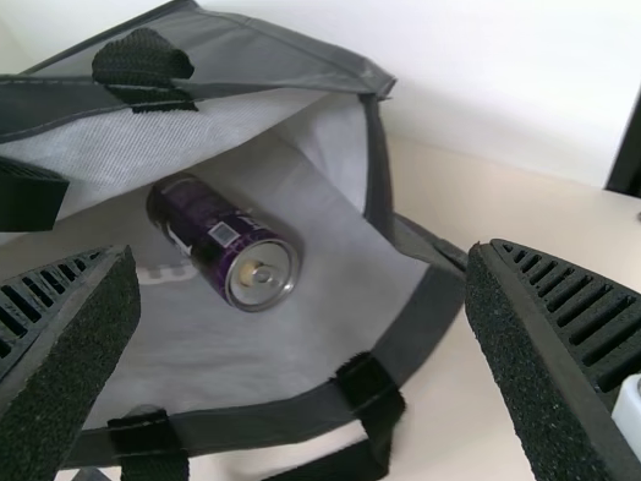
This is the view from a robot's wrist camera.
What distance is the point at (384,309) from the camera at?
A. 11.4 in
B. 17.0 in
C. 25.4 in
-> A. 11.4 in
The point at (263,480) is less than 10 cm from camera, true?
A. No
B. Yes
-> A. No
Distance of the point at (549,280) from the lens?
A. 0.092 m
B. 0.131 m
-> A. 0.092 m
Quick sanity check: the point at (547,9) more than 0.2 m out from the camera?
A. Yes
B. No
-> A. Yes
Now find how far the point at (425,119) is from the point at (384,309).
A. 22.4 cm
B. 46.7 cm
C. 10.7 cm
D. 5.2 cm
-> A. 22.4 cm
